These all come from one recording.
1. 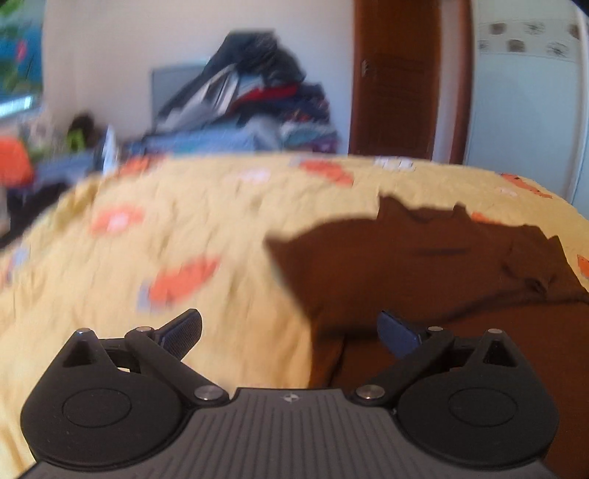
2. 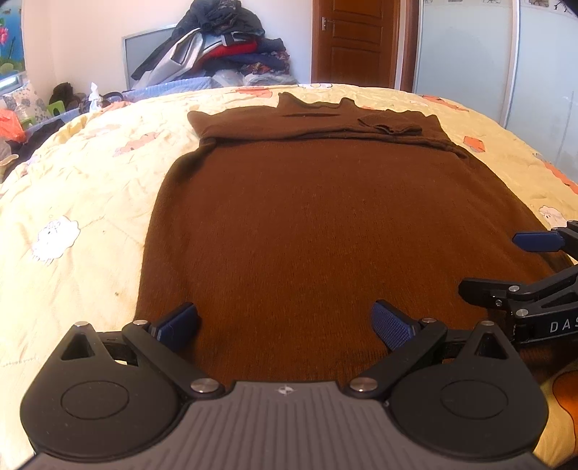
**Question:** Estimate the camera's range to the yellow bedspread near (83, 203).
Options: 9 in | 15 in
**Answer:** 9 in

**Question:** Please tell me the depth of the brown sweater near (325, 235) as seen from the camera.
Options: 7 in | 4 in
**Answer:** 7 in

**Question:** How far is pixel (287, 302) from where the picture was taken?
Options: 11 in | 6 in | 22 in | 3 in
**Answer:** 6 in

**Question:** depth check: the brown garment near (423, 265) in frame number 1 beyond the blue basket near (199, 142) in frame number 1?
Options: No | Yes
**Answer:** No

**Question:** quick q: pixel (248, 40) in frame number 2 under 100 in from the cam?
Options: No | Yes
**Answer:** Yes

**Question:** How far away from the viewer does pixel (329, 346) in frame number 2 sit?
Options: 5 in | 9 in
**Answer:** 5 in

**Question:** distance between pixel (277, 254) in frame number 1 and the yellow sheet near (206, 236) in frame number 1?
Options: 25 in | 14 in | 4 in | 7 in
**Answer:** 4 in

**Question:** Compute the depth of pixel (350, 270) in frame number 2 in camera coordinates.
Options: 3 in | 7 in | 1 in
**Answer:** 7 in

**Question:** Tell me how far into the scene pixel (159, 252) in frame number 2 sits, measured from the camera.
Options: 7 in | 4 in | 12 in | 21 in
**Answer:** 7 in

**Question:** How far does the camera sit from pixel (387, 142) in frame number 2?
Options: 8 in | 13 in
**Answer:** 13 in

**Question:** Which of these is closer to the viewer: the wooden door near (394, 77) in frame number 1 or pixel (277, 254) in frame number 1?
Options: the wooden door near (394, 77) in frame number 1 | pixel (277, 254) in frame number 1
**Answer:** pixel (277, 254) in frame number 1

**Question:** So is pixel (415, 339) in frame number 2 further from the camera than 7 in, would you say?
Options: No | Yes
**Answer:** No

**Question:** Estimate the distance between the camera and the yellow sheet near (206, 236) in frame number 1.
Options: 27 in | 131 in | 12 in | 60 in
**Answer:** 12 in

